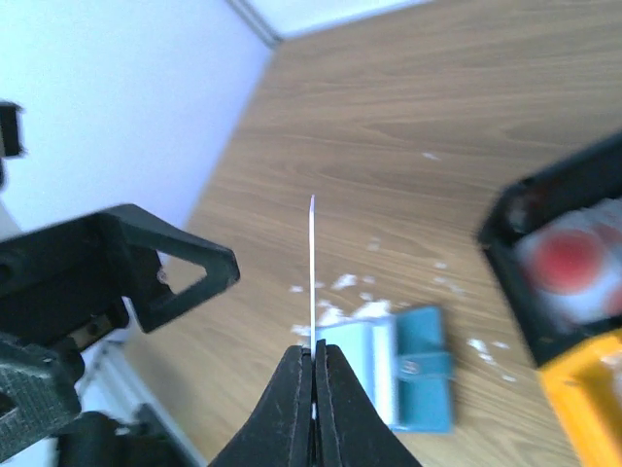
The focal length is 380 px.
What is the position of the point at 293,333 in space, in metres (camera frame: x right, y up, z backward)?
(-0.024, -0.119, -0.462)

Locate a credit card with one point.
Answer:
(312, 263)

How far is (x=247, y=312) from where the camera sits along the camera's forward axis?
20.73 inches

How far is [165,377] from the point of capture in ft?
1.920

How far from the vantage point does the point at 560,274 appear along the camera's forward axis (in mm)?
296

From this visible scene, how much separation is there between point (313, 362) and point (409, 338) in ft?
0.955

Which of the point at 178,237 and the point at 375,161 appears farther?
the point at 375,161

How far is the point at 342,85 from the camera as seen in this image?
59.8cm

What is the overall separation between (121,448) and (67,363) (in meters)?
0.376

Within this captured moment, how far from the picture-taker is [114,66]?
646mm

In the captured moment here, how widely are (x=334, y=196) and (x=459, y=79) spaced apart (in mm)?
207

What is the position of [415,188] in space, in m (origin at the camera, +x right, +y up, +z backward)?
(0.117, 0.053, -0.433)

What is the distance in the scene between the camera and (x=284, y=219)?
0.555 meters

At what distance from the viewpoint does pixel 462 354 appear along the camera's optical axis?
33.2 centimetres

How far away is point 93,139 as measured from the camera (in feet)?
2.123

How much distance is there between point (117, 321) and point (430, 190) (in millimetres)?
334

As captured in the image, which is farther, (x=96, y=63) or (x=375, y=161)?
(x=96, y=63)

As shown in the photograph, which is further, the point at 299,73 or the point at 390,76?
the point at 299,73
